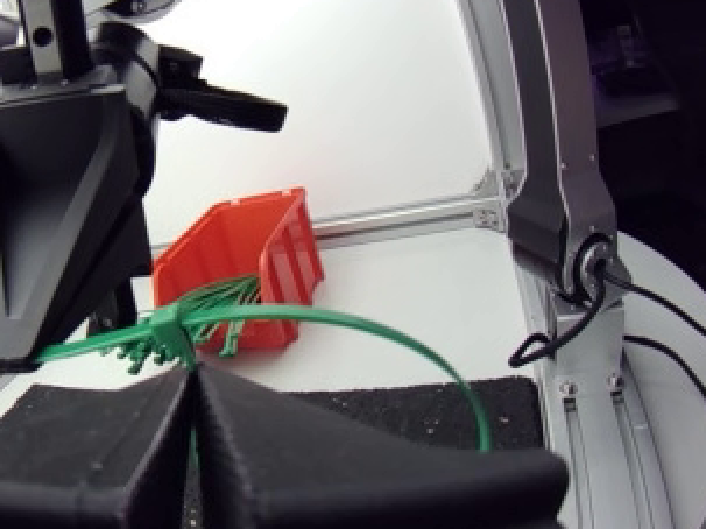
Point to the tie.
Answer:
(378, 327)

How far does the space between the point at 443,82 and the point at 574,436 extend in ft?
1.742

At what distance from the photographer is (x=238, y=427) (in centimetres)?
6.4

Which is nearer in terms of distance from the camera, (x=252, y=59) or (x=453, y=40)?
(x=453, y=40)

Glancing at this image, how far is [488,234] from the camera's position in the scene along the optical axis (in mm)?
744

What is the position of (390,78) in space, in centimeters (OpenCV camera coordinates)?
(6.3, -26.2, 72.8)

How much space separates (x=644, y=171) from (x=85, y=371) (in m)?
1.389

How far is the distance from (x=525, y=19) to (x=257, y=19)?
51.0cm

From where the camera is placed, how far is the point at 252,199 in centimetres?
72.1

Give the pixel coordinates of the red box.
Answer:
(248, 262)

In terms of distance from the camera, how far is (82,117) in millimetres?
128

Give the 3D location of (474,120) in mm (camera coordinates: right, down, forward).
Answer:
(184, -202, 739)

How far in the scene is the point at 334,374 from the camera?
53.5 centimetres

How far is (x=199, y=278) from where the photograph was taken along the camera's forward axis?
2.162 ft

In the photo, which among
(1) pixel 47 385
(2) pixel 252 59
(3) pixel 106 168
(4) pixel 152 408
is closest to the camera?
(4) pixel 152 408

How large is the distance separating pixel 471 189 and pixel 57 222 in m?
0.717

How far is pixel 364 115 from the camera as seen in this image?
75.8cm

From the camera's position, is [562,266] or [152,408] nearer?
[152,408]

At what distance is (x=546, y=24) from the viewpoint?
0.996 ft
